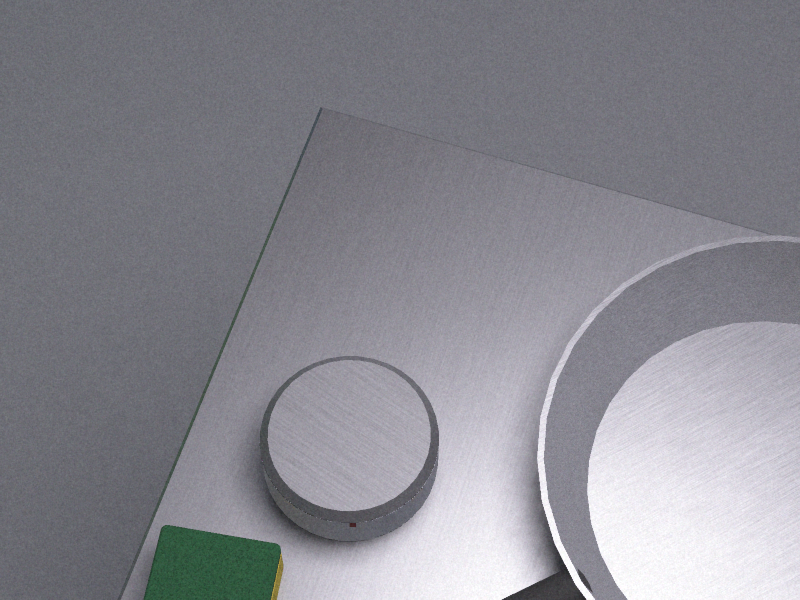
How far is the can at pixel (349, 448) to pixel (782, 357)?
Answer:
22.6 cm
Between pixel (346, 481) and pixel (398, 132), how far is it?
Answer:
21.7 cm
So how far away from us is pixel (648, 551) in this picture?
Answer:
87.2 cm
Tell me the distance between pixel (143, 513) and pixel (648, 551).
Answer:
74.6 cm
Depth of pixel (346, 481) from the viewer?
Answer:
85.5 cm
